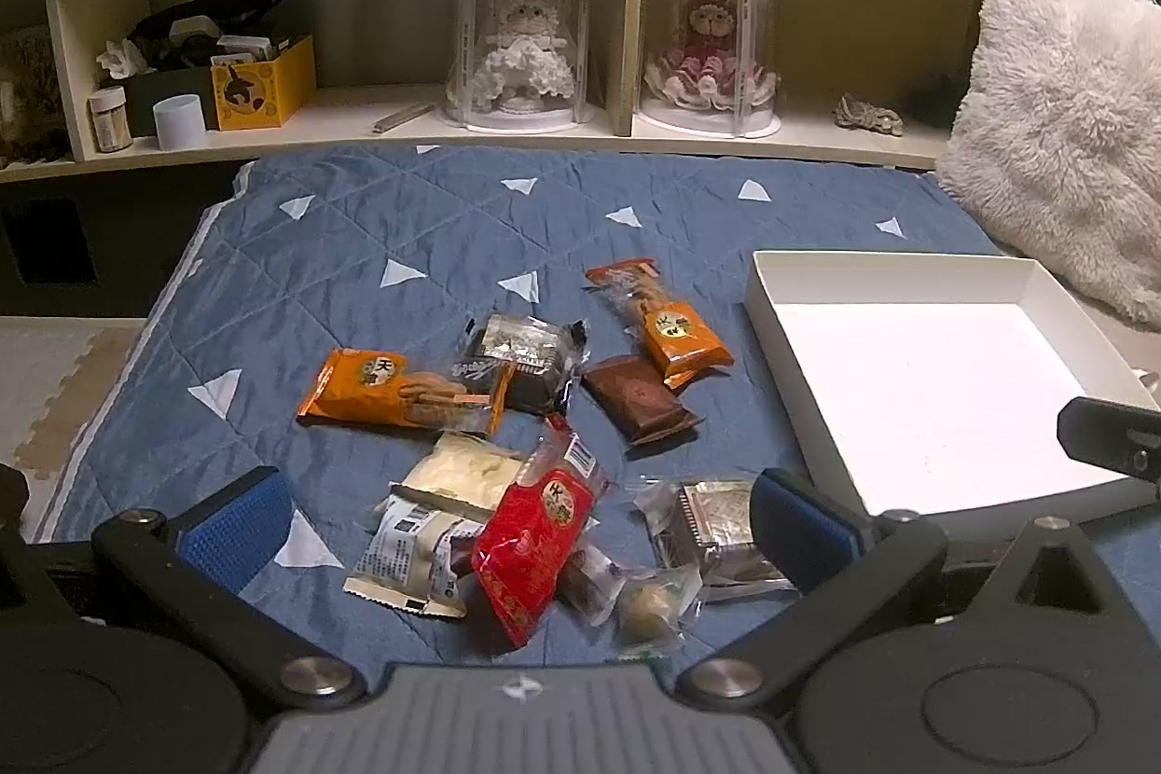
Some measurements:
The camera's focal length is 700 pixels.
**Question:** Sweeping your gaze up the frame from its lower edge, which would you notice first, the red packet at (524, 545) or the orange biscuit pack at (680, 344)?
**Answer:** the red packet

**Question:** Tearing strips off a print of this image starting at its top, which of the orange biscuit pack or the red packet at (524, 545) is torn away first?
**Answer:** the orange biscuit pack

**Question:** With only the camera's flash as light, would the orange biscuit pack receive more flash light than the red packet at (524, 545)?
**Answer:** no

